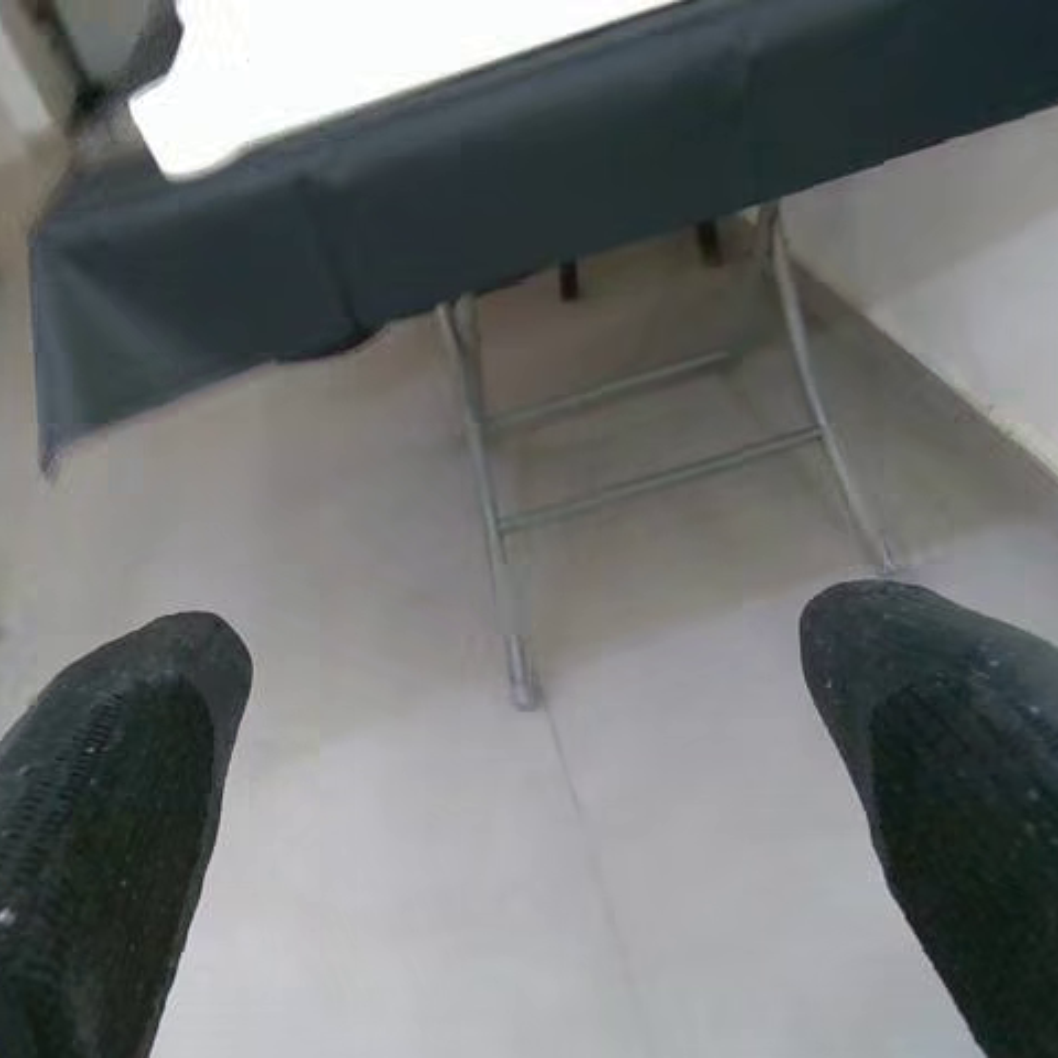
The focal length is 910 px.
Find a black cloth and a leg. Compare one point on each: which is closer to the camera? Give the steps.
Black cloth: pixel (677, 115), depth ≈ 47.7 cm
Leg: pixel (463, 325), depth ≈ 105.8 cm
Depths: 47.7 < 105.8
Answer: black cloth
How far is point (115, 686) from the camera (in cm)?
7.7
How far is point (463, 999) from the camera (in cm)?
84.0
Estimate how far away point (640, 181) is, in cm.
49.2
